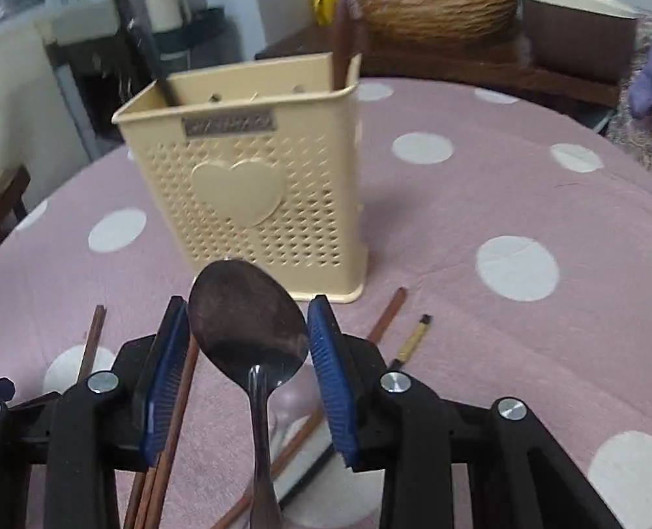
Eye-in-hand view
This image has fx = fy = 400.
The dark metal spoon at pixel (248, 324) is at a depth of 12.9 centimeters.
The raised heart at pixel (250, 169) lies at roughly 21.5 centimeters from the camera.
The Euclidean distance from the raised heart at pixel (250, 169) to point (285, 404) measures 14.2 centimeters.
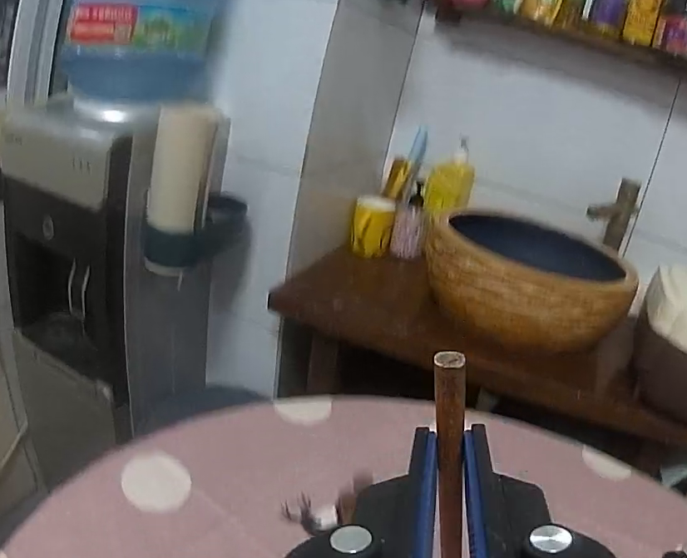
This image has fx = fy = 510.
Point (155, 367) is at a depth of 88.8 centimeters.
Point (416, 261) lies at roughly 108.2 centimeters from the camera.
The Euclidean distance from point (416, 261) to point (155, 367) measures 57.6 centimeters.
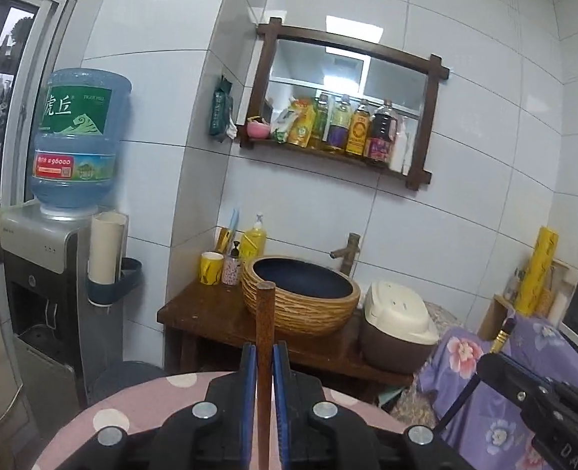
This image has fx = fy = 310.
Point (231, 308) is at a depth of 97.4 centimeters.
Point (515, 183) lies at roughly 108.8 centimeters from the camera.
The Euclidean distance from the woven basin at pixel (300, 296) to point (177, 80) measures 71.8 centimeters.
